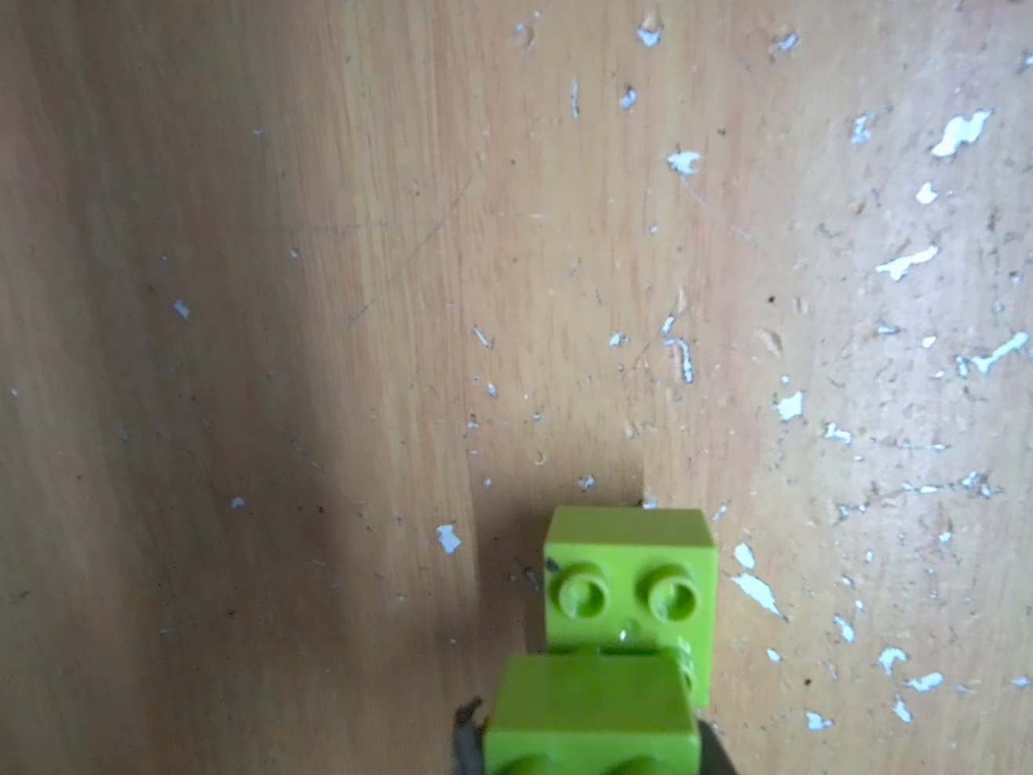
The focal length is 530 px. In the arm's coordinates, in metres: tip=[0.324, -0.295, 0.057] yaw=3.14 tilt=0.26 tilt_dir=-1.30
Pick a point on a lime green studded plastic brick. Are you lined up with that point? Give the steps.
Lime green studded plastic brick: at (592, 738)
Where the gripper would land: (583, 748)
Gap right in the image ≈ 0.003 m
Gap up in the image ≈ 0.019 m
Image right, in the arm's axes = (cos(yaw), sin(yaw)) = (cos(3.14), sin(3.14)) = (-1.000, 0.002)
Image up, in the arm's axes = (-sin(yaw), cos(yaw)) = (-0.002, -1.000)
Move = gap right · image right + gap up · image up = 0.003 · (-1.000, 0.002) + 0.019 · (-0.002, -1.000) = (-0.003, -0.019) m
Goal = tip + move = (0.324, -0.295) + (-0.003, -0.019) = (0.321, -0.314) m
Length of the move = √((-0.003)² + (-0.019)²) = 0.019 m
Lined up (within 0.02 m)? 0.019 < 0.02, so yes
